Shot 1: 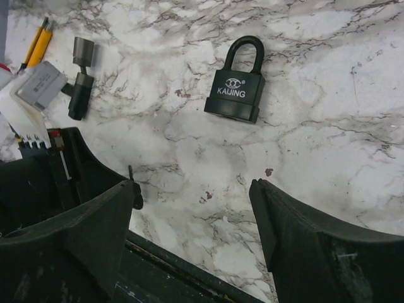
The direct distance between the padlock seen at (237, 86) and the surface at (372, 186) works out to 15.5 cm.
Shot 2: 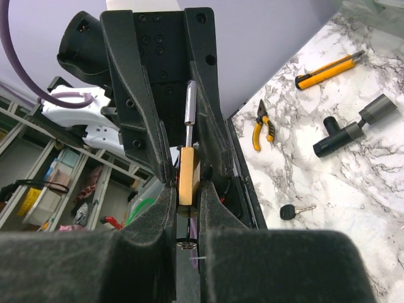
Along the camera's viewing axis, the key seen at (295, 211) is 40.9 cm out.
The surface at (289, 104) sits 55.6 cm from the camera.
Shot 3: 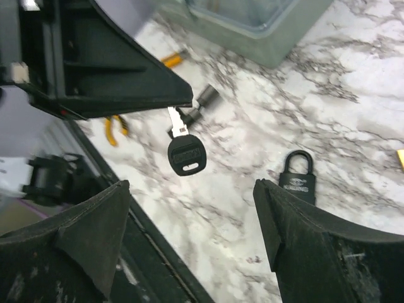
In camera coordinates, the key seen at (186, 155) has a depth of 17.3 cm.
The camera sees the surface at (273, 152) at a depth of 41.0 cm.
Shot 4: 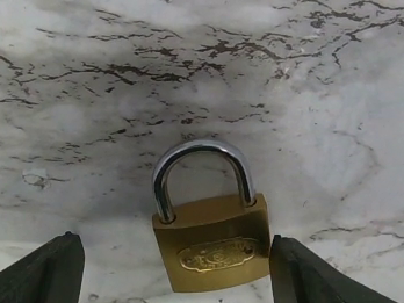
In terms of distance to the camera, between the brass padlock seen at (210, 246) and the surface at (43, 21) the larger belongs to the brass padlock seen at (210, 246).
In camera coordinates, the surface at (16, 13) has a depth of 11.6 cm.
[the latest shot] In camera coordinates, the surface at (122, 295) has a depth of 17.0 cm.
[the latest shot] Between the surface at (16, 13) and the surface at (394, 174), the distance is 12.6 cm.
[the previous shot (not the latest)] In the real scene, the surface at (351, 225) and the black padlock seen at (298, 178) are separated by 29.2 cm, point to point.
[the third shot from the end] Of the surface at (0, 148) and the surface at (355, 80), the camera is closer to the surface at (355, 80).
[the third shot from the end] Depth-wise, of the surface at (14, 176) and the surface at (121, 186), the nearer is the surface at (14, 176).
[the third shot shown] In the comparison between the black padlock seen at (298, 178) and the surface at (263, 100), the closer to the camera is the black padlock seen at (298, 178).
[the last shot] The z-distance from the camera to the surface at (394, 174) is 15.5 cm.
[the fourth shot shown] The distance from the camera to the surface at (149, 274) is 16.6 cm.
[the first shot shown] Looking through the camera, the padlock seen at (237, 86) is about 25.1 cm away.
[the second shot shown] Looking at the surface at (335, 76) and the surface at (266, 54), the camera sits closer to the surface at (335, 76).
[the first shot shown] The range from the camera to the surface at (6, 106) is 20.6 cm.
